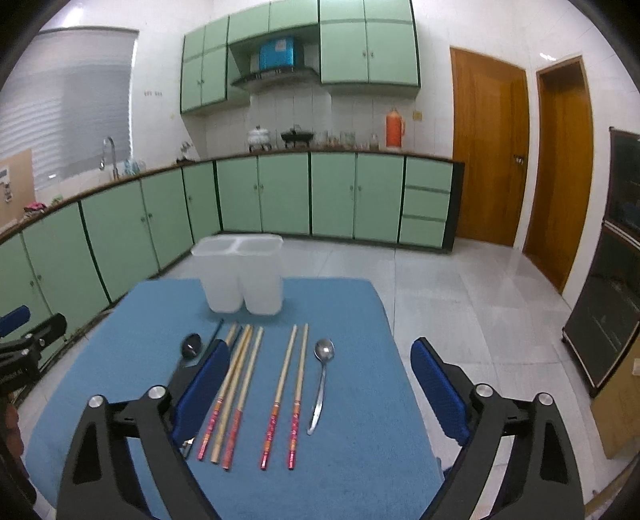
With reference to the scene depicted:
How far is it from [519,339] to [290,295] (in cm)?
124.4

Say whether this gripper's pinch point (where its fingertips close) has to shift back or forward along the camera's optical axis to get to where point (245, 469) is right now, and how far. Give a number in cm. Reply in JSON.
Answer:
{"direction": "forward", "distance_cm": 5.2}

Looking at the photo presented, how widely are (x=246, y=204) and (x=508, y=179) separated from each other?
2.594m

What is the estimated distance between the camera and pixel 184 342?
33.1 centimetres

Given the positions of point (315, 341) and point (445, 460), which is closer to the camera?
point (315, 341)

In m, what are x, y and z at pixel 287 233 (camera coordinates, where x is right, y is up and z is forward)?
(-0.284, 0.345, 2.127)

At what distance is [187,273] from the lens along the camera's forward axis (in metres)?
1.594

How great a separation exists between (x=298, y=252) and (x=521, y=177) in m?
2.365

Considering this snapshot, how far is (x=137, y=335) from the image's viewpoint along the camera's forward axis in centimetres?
34.7

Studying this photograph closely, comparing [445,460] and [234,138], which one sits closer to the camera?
[445,460]

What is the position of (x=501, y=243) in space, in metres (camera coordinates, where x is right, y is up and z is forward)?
(1.969, 0.314, 2.120)

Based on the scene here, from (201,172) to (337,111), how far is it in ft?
4.531

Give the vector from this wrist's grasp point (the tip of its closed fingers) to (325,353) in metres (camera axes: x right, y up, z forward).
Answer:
(0.006, -0.077, 0.204)

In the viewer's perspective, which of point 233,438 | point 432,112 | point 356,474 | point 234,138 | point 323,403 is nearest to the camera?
point 356,474

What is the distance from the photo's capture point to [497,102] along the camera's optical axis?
146.5 centimetres

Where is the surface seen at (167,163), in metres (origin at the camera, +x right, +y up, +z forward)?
(-1.517, 1.088, 1.927)

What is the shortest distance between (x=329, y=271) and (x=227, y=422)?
1.396 m

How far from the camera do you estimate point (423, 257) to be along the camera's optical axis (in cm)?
178.7

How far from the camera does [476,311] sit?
1.187 m

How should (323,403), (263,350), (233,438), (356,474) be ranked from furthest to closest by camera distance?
(263,350) → (323,403) → (233,438) → (356,474)

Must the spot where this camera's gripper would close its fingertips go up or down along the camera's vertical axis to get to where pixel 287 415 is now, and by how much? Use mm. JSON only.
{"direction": "down", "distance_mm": 128}

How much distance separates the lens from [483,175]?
1.880m

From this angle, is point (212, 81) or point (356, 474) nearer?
point (356, 474)

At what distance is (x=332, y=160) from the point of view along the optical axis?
1729mm

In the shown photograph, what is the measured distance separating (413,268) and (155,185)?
192.7 cm

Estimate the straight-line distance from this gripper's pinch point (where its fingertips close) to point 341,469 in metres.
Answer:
0.172

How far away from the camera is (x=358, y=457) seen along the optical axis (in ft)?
0.652
